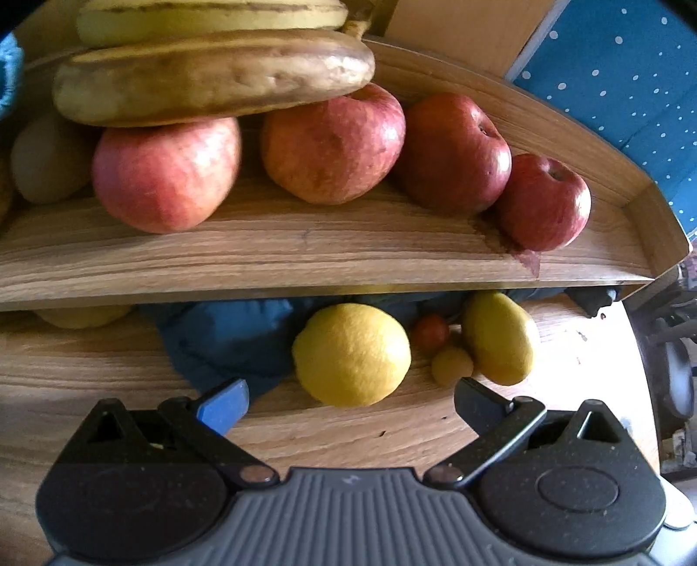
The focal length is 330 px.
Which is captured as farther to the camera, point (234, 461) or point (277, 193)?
point (277, 193)

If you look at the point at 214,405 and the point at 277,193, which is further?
the point at 277,193

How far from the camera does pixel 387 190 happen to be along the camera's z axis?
17.1 cm

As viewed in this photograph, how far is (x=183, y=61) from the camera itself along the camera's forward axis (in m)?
0.06

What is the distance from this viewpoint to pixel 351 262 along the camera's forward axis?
14.8 centimetres

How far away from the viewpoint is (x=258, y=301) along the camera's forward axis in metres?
0.14

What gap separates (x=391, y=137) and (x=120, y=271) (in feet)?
0.42

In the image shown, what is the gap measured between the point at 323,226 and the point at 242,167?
0.05m

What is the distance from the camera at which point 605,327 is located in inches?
11.56

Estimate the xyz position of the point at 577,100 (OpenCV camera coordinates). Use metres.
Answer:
(0.176, -0.157, 0.167)

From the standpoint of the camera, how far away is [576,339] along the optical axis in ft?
0.88

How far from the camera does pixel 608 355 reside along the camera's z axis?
10.88 inches

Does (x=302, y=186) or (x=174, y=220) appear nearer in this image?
(x=174, y=220)

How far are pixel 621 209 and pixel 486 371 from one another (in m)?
0.32

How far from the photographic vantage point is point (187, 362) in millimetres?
156

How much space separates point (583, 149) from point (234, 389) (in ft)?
1.04

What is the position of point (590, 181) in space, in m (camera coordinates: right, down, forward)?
(0.247, -0.124, 0.248)

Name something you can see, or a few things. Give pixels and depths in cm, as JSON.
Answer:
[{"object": "round yellow fruit", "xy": [351, 355], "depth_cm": 14.9}]
